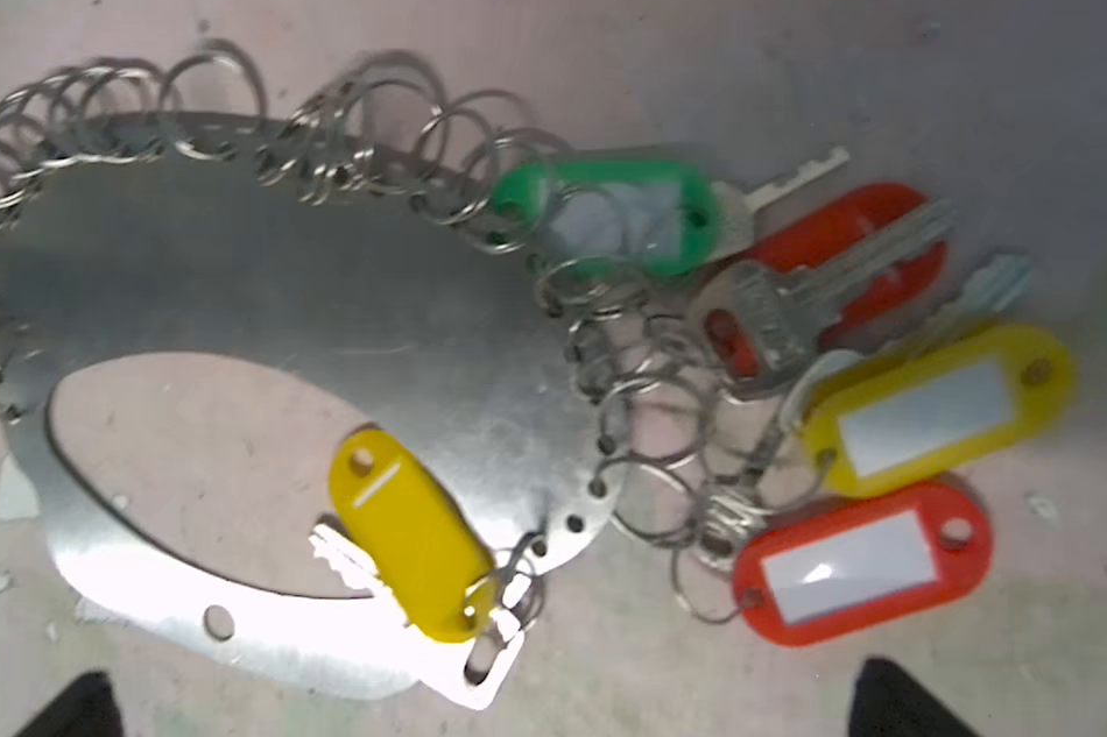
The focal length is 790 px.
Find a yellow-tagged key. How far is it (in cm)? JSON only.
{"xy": [397, 512], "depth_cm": 18.0}
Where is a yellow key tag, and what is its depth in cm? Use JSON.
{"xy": [940, 411], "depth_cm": 14.9}
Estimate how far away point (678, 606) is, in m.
0.165
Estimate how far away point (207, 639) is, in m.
0.195
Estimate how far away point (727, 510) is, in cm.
16.2
